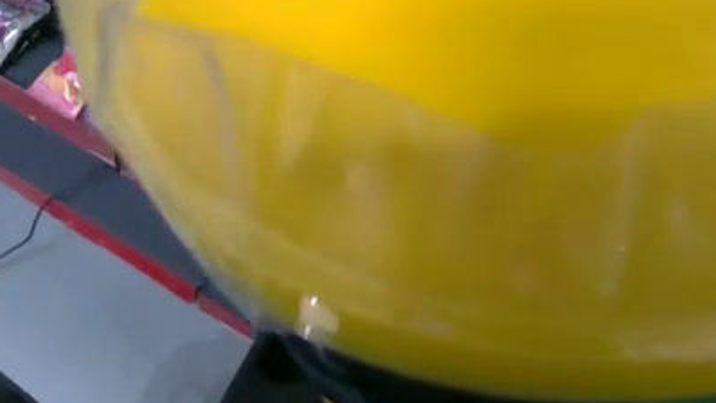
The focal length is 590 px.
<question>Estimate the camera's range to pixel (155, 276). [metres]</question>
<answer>1.248 metres</answer>
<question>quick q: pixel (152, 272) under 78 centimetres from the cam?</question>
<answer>no</answer>
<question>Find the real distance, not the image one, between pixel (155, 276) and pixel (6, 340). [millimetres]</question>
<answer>341 millimetres</answer>
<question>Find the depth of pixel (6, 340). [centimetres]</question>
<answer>128.5 centimetres</answer>
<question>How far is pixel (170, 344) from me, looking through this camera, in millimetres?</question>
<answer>1218 millimetres</answer>
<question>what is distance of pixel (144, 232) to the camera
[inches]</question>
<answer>49.8 inches</answer>
